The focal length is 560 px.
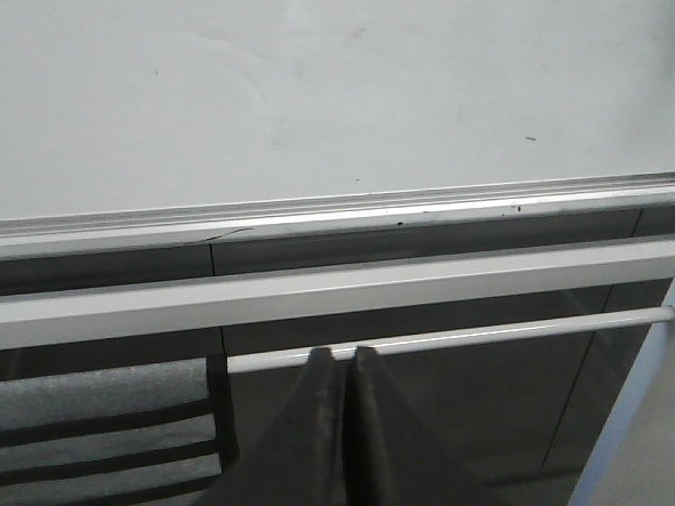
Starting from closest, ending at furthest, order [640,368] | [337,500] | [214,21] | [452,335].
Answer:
[337,500] → [214,21] → [452,335] → [640,368]

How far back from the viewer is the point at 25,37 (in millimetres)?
205

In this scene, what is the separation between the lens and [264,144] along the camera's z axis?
0.814 feet

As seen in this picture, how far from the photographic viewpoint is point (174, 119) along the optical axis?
234 mm

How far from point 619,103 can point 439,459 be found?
24.6 cm

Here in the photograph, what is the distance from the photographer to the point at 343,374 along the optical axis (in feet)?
0.35

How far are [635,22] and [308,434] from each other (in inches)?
9.61

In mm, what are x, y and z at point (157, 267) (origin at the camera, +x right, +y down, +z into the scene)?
(-90, 7, 283)

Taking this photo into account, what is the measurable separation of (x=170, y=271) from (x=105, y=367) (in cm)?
7.3

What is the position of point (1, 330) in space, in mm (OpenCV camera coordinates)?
(-160, 37, 275)

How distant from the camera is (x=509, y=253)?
326mm

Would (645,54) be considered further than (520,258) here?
No

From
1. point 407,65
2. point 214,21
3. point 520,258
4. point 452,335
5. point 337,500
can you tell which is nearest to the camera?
point 337,500

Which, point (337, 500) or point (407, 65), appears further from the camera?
point (407, 65)

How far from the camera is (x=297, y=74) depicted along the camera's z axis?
0.23 meters

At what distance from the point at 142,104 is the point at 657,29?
225 mm

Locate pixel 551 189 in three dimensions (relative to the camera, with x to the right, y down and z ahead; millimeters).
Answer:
(111, -33, 291)

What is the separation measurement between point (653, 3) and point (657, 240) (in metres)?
0.15

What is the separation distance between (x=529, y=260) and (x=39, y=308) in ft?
0.85

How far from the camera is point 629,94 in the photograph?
0.867 feet

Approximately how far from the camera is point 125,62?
0.711 feet

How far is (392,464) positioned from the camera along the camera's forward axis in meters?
0.07
